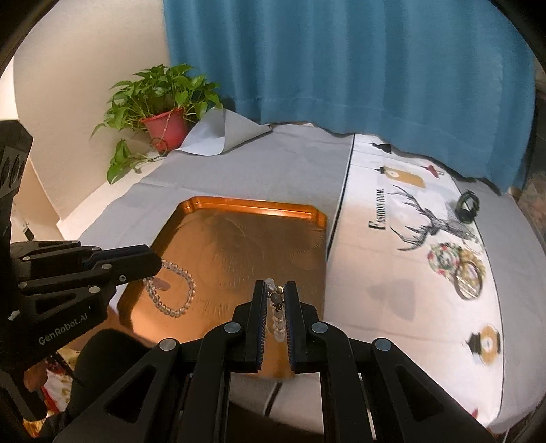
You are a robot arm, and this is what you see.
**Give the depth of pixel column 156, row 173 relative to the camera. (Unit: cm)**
~49.5 cm

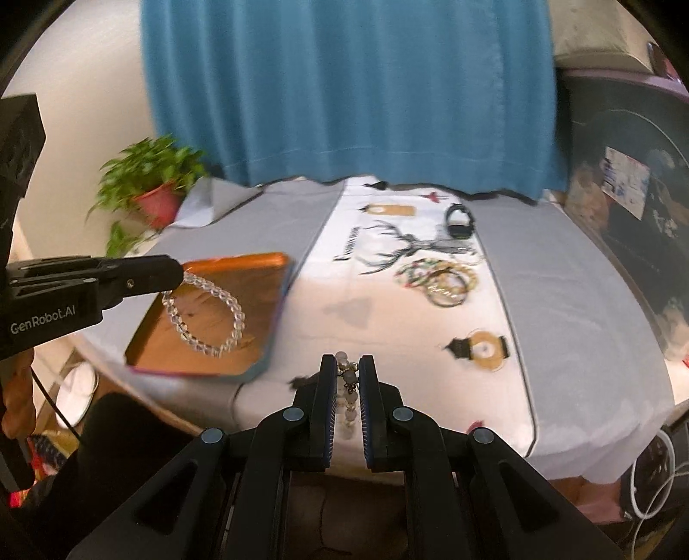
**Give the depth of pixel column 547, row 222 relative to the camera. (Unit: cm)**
~51.4 cm

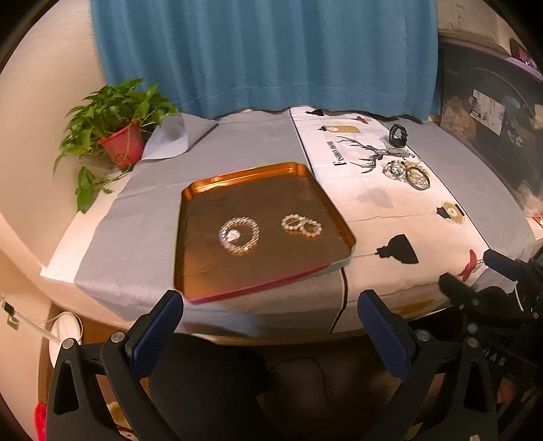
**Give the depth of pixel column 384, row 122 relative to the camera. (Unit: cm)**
~60.6 cm

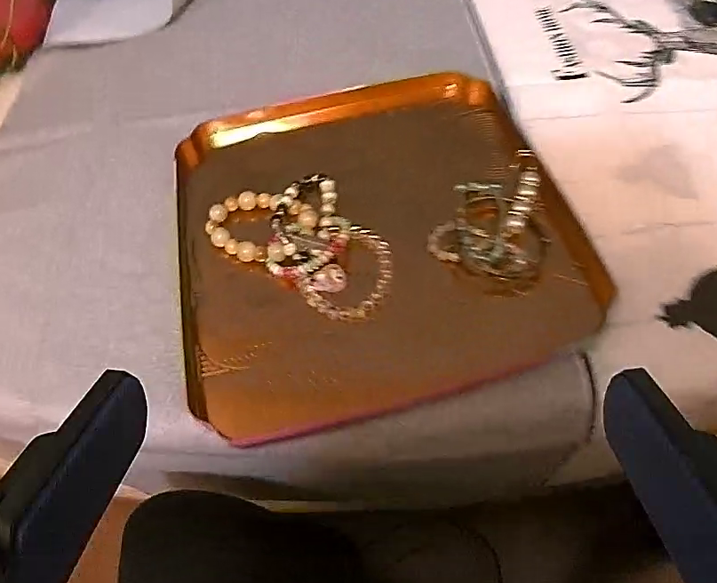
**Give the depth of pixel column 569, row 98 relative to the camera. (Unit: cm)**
~40.8 cm

